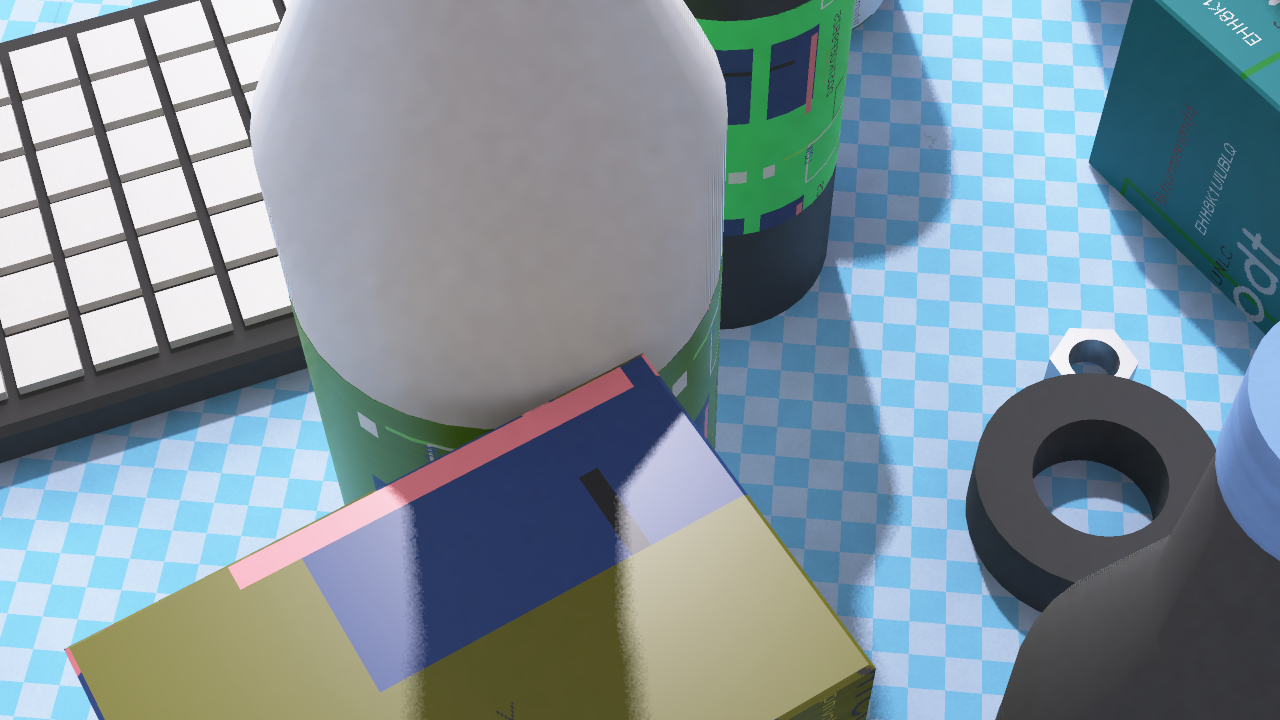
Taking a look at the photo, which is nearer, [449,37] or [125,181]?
[449,37]

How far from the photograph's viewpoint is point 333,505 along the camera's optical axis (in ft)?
1.62

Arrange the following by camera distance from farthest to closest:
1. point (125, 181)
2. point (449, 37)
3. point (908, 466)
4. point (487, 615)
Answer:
point (125, 181) → point (908, 466) → point (487, 615) → point (449, 37)

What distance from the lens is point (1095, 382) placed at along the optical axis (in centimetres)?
49.0

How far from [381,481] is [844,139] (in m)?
0.24

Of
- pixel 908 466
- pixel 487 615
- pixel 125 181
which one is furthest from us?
pixel 125 181

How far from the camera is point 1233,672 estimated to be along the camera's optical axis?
0.872 ft

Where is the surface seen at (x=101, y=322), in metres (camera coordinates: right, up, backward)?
(-0.135, 0.009, -0.505)

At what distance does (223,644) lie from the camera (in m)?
0.30

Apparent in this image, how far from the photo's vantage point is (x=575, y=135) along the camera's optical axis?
289 millimetres

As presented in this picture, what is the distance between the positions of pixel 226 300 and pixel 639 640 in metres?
0.25

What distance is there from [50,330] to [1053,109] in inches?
10.89

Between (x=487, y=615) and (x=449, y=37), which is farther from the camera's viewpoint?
(x=487, y=615)

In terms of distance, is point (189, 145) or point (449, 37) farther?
point (189, 145)

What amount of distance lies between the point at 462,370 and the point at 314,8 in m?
0.06

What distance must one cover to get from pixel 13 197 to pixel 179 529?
0.10m

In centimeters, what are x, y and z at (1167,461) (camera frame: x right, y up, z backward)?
(12.5, -2.4, -47.7)

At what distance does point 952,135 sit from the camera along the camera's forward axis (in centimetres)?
55.8

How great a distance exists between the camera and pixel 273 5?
1.854ft

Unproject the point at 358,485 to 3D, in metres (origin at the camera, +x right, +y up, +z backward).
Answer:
(-0.052, -0.023, -0.371)

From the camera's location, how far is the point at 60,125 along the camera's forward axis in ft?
1.78

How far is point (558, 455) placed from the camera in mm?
314

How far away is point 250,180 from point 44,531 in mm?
106
